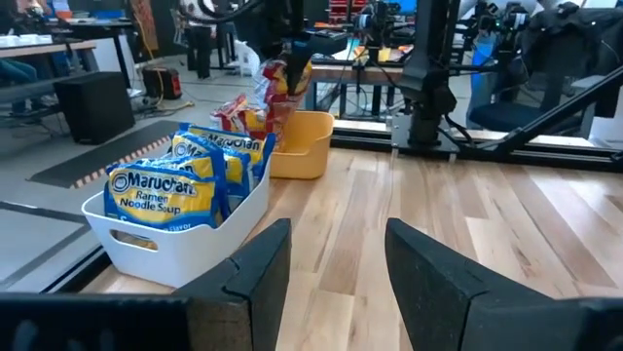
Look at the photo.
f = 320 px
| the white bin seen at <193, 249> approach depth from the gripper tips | 0.158 metres |
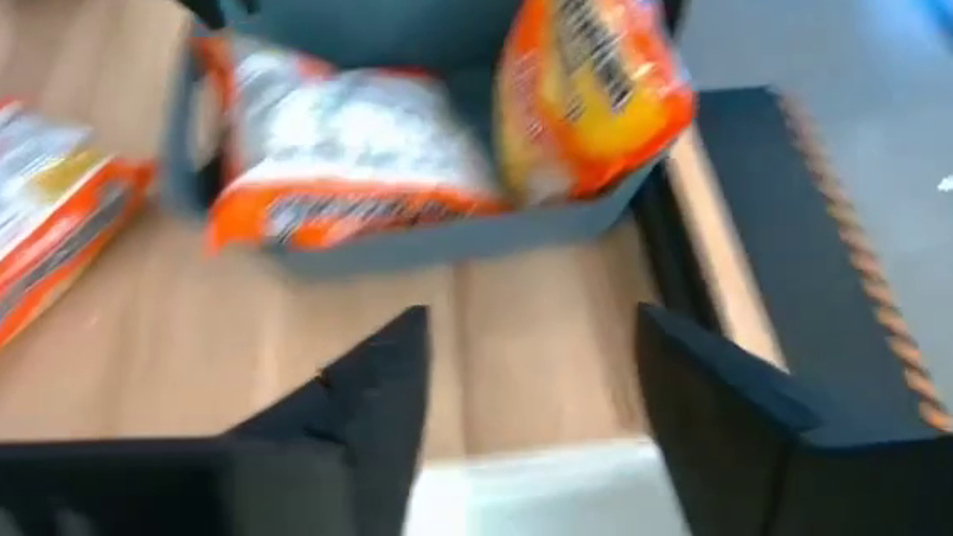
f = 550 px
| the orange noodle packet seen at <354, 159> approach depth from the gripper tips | 0.111 metres |
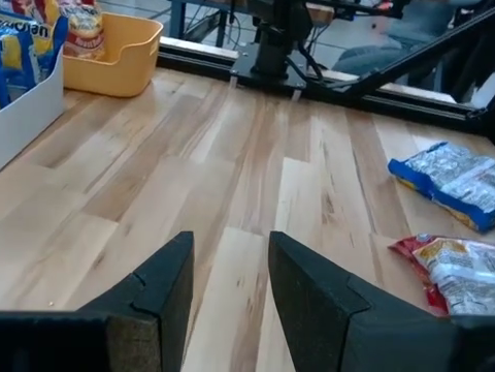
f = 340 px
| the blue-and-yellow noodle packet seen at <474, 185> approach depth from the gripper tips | 0.238 metres |
